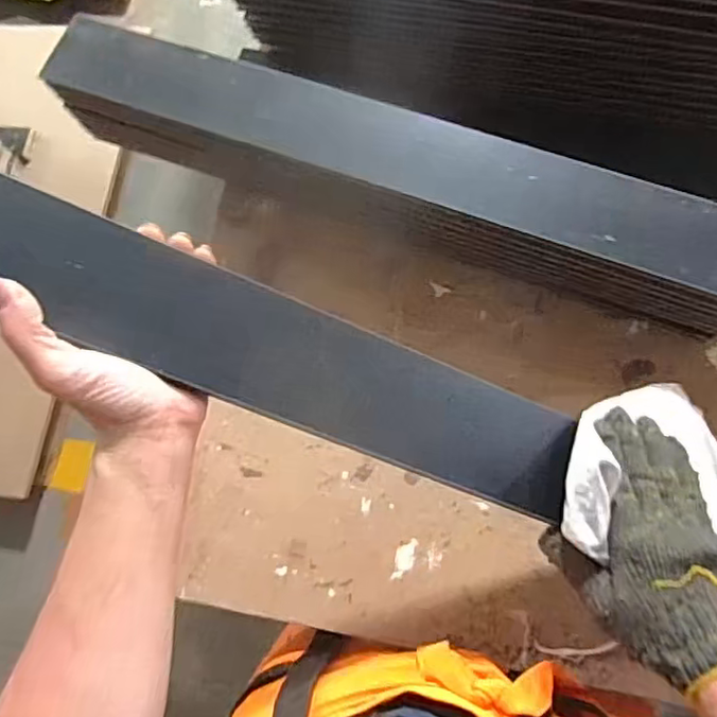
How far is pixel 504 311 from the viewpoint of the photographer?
0.634 m

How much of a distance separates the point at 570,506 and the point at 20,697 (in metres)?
0.333

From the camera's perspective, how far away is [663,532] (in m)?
0.437

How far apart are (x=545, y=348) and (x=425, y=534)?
0.202m

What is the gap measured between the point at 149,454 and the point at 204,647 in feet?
3.424

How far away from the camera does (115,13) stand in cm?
170.6

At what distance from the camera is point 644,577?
43.0 cm

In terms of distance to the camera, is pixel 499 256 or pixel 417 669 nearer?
pixel 417 669

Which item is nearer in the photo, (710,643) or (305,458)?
(710,643)

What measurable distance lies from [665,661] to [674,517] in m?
0.090

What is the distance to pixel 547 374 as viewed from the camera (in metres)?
0.614

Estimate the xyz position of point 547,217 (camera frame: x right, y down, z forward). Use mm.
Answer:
(157, -117, 524)

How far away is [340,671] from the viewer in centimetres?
51.0

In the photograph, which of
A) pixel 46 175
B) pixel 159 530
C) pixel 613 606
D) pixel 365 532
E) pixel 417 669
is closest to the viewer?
pixel 159 530

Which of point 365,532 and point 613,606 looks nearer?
point 613,606

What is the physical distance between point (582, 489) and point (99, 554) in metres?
0.297

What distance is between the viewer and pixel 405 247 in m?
0.642

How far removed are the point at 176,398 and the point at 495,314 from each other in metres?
0.342

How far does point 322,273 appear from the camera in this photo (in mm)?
653

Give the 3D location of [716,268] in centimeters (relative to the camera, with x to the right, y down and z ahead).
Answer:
(28.0, -7.2, 49.6)

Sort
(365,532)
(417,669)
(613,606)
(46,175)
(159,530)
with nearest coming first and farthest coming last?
(159,530)
(613,606)
(417,669)
(365,532)
(46,175)

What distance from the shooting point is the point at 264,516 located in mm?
599

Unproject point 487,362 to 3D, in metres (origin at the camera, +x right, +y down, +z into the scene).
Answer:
(0.124, 0.000, 0.624)
